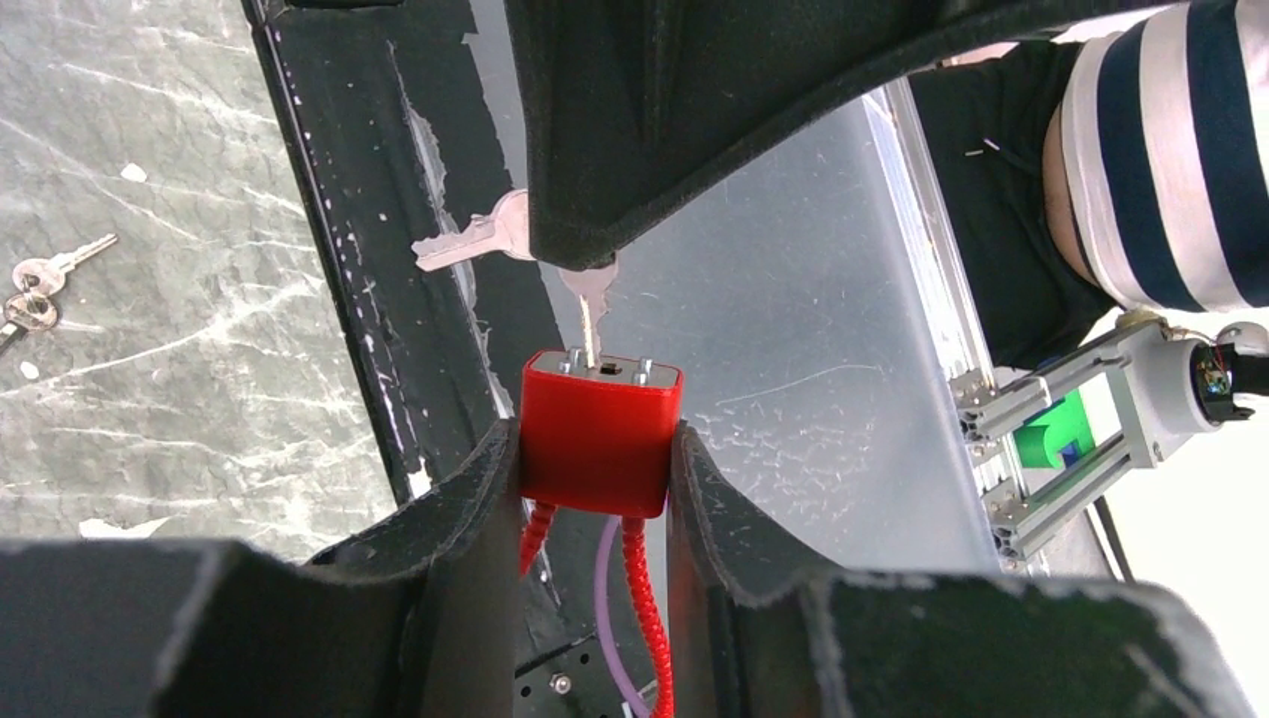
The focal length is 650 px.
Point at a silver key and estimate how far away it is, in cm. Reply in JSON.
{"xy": [33, 314], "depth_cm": 29.5}
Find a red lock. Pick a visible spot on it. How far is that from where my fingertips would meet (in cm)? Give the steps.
Where the fingertips would meet: at (606, 439), depth ≈ 14.9 cm
Red lock: at (596, 412), depth ≈ 13.1 cm
Forward = object depth - fingertip depth = 13.1 - 14.9 = -1.8 cm
Right of the fingertips ≈ -0.1 cm
Down from the fingertips ≈ -0.8 cm
Straight-line distance = sqrt(forward^2 + right^2 + down^2) = sqrt((-1.8)^2 + (-0.1)^2 + (-0.8)^2) = 2.0 cm
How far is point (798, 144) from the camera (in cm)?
57.0
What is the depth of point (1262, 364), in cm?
69.3
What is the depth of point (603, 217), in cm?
11.9
